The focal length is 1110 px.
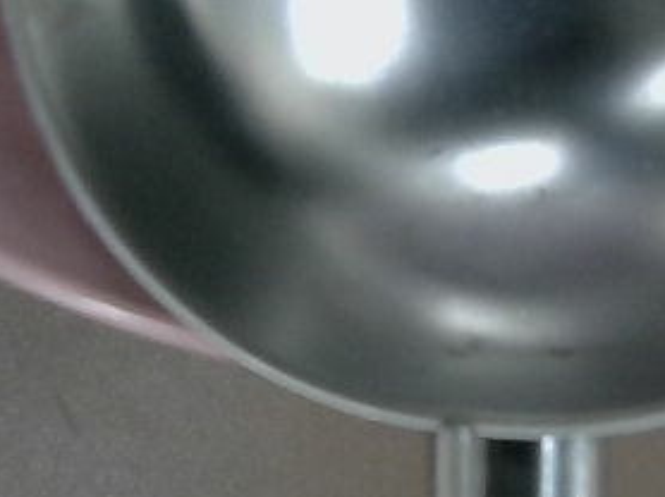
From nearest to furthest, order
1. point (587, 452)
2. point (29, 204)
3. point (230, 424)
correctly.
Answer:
point (587, 452)
point (29, 204)
point (230, 424)

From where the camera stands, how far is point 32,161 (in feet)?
0.445

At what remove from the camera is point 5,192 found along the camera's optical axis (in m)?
0.131

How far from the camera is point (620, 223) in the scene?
121 mm

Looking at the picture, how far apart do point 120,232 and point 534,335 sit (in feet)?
0.152

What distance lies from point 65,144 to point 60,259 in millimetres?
13

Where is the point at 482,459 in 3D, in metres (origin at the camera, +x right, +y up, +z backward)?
(0.015, -0.021, -0.108)

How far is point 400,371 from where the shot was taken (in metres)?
0.117

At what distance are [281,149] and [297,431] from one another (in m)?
0.124

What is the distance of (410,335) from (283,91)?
0.032 metres

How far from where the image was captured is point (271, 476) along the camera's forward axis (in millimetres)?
245

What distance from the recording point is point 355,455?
24.0 centimetres

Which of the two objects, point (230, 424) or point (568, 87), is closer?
point (568, 87)

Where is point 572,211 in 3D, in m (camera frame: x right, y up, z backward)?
(0.027, 0.004, -0.123)

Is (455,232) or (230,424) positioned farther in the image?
(230,424)

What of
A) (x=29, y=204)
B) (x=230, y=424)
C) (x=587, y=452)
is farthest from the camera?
(x=230, y=424)

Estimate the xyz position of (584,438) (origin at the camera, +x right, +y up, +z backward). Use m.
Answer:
(0.025, -0.019, -0.108)

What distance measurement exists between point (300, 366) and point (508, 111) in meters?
0.037

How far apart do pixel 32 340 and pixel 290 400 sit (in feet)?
0.183

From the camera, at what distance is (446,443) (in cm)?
11.1

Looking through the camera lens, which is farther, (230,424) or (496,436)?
(230,424)

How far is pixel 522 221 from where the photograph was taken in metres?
0.123

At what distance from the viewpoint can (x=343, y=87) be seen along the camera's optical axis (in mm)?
127
